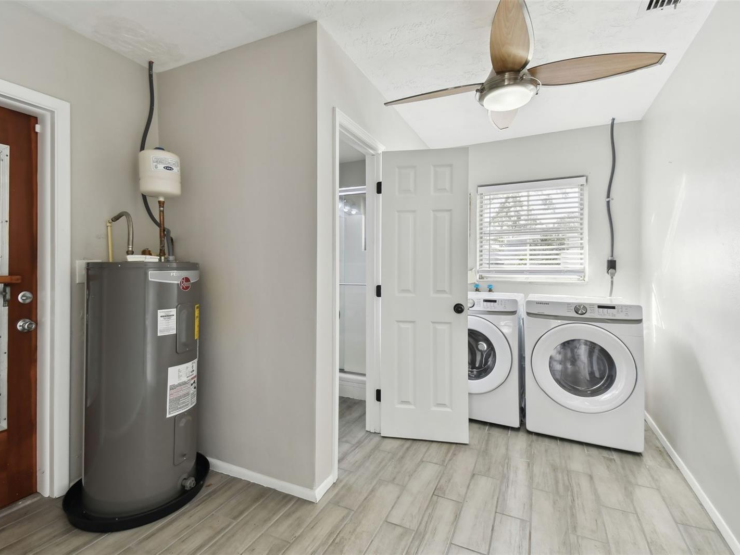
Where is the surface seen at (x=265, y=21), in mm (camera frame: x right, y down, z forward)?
(-537, -1317, 1857)

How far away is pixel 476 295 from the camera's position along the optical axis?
9.31 ft

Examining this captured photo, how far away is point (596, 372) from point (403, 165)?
1969mm

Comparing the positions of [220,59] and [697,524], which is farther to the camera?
[220,59]

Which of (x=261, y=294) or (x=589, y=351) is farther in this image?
(x=589, y=351)

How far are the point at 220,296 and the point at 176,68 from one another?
1472 millimetres

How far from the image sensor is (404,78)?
2.46 m

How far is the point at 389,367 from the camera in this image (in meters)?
2.62

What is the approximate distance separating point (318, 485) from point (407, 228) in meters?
1.69

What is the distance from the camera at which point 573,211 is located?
3.36 metres

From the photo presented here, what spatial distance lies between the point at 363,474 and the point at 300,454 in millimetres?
463

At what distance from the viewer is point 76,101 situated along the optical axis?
75.6 inches

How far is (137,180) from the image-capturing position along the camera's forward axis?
221 centimetres

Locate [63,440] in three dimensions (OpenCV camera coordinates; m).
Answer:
(-1.59, 0.85, 1.87)

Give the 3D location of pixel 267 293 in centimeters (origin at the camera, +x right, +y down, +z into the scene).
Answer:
(-57, 9, 199)

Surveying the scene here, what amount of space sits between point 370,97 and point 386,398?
6.94 feet

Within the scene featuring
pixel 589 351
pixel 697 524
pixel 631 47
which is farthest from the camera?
pixel 589 351

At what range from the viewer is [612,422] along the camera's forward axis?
237 centimetres

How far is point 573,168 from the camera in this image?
3344 millimetres

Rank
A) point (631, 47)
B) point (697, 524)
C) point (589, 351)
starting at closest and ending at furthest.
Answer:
point (697, 524), point (631, 47), point (589, 351)

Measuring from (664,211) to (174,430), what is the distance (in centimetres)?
334

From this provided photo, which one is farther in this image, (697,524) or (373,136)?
(373,136)

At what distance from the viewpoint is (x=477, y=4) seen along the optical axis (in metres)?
1.74
